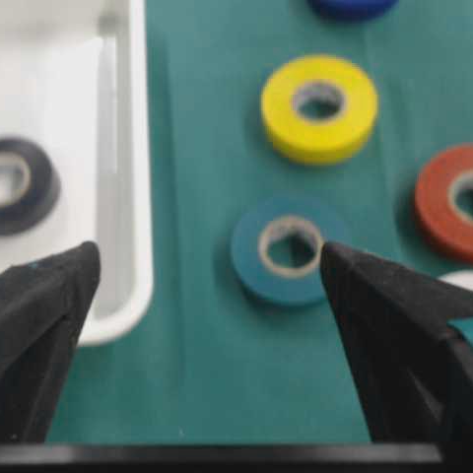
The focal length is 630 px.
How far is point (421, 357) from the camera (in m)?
0.105
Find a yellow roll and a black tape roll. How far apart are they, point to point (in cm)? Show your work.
Yellow roll: at (326, 79), depth: about 41.7 cm
Black tape roll: at (20, 157), depth: about 40.3 cm
Difference in the image plane: about 20.7 cm
Depth difference = 41.7 - 40.3 = 1.4 cm
Total distance = sqrt(difference in the image plane^2 + depth difference^2) = sqrt(20.7^2 + 1.4^2) = 20.7 cm
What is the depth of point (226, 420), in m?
0.344
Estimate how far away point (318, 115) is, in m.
0.425
